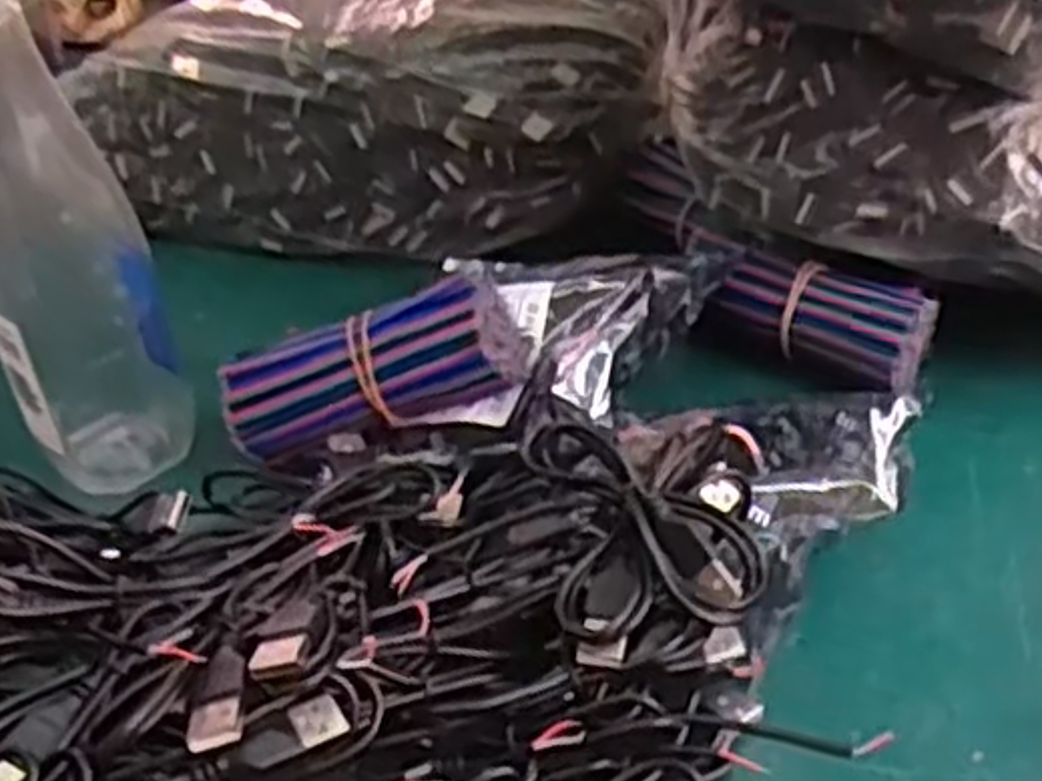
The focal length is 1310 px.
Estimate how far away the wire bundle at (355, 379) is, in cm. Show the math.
Edges: (228, 428), (514, 317)
True size: about 10.8 cm
Size in pixels = sqrt((514 - 228)^2 + (428 - 317)^2) = 307 px
Distance = focal length * true size / size in pixels = 1310 * 10.8 / 307 = 46.1 cm
